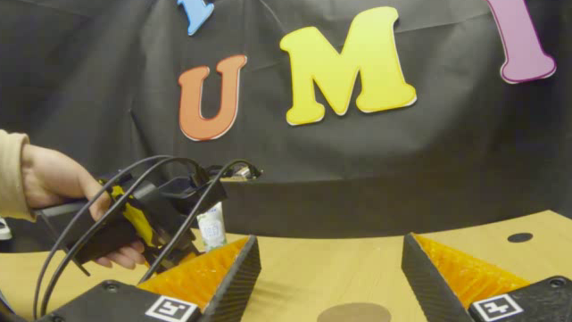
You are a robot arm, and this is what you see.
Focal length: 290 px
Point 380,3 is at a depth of 0.630 m.
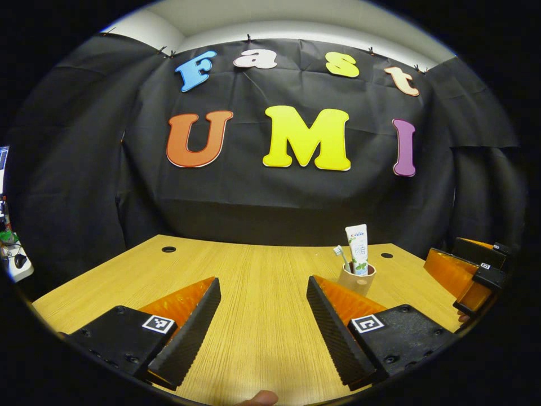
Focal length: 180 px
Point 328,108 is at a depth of 0.503 m.
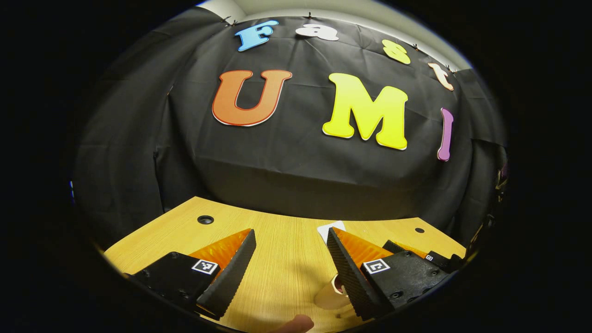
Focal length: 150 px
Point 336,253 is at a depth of 0.107 m.
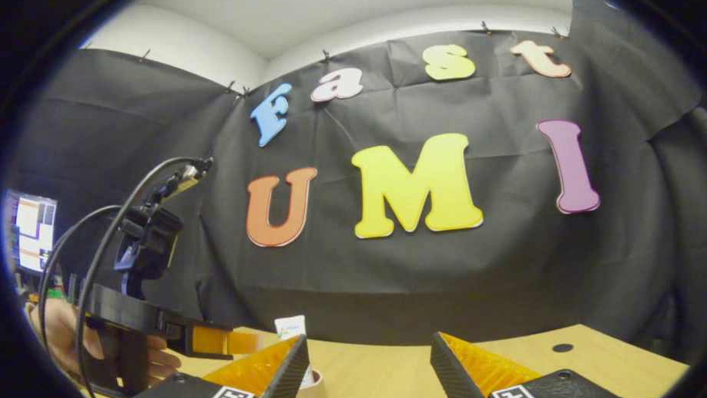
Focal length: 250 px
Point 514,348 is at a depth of 0.385 m.
